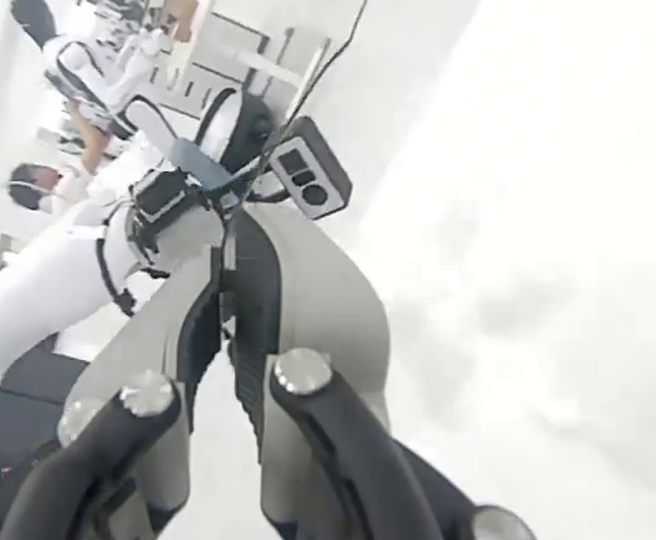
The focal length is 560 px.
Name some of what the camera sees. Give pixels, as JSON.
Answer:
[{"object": "tie", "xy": [336, 58]}]

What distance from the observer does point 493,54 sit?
492 mm

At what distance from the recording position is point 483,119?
18.86 inches

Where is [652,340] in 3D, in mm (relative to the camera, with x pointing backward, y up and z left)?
(-317, -34, -158)

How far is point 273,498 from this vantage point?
95mm

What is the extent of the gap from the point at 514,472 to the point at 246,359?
29.7 cm

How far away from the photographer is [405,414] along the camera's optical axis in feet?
1.49

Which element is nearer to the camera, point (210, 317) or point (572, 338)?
point (210, 317)

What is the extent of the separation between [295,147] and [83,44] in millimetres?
2755

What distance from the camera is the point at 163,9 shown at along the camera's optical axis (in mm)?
2581

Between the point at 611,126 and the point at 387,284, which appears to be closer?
the point at 611,126

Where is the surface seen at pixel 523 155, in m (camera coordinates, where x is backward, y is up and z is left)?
(-0.430, 0.085, -0.136)

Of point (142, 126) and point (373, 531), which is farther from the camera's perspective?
point (142, 126)

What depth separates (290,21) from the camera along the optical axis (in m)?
3.42

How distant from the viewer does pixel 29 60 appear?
19.159 ft

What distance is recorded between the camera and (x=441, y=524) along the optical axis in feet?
0.26

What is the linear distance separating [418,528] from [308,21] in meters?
3.37

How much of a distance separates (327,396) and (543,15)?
46.0 cm
